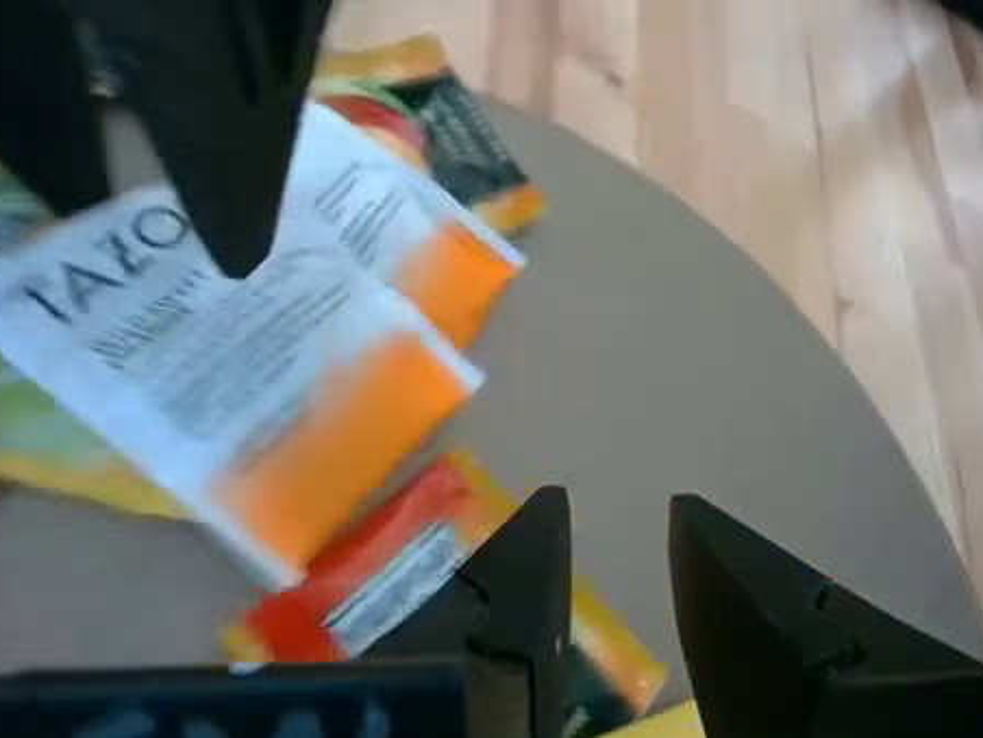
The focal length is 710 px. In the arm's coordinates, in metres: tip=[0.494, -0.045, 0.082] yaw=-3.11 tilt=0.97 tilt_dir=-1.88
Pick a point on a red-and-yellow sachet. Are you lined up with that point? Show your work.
Red-and-yellow sachet: at (375, 577)
Spot straight below the gripper: (492, 609)
Error right in the picture ≈ -0.027 m
Error up in the picture ≈ 0.002 m
Picture right, in the arm's axes = (cos(yaw), sin(yaw)) = (cos(-3.11), sin(-3.11)) = (-1.000, -0.032)
Picture up, in the arm's axes = (-sin(yaw), cos(yaw)) = (0.032, -1.000)
Move = error right × picture right + error up × picture up = -0.027 × (-1.000, -0.032) + 0.002 × (0.032, -1.000) = (0.027, -0.001) m
Goal = tip + move = (0.494, -0.045) + (0.027, -0.001) = (0.521, -0.046) m
Length of the move = √(0.027² + (-0.001)²) = 0.027 m
Lined up (within 0.02 m)? 0.027 ≥ 0.02, so no
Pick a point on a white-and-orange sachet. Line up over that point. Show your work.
White-and-orange sachet: at (233, 371)
Spot straight below the gripper: (492, 609)
Error right in the picture ≈ -0.063 m
Error up in the picture ≈ 0.040 m
Picture right, in the arm's axes = (cos(yaw), sin(yaw)) = (cos(-3.11), sin(-3.11)) = (-1.000, -0.032)
Picture up, in the arm's axes = (-sin(yaw), cos(yaw)) = (0.032, -1.000)
Move = error right × picture right + error up × picture up = -0.063 × (-1.000, -0.032) + 0.040 × (0.032, -1.000) = (0.064, -0.038) m
Goal = tip + move = (0.494, -0.045) + (0.064, -0.038) = (0.558, -0.083) m
Length of the move = √(0.064² + (-0.038)²) = 0.074 m
Lined up already (within 0.02 m)? 0.074 ≥ 0.02, so no
